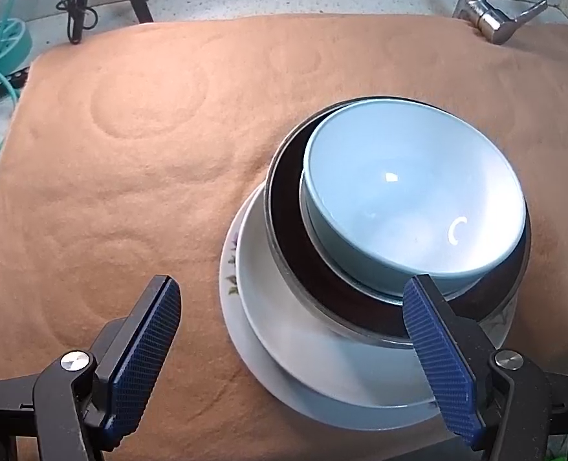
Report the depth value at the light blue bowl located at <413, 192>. 191mm
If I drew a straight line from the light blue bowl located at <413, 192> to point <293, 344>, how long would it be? 101mm
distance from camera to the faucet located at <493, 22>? 397mm
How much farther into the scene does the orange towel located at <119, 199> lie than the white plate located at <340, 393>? 104mm
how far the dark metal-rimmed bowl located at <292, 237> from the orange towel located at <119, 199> 182mm
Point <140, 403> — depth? 82mm
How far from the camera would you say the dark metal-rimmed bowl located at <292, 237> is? 178mm
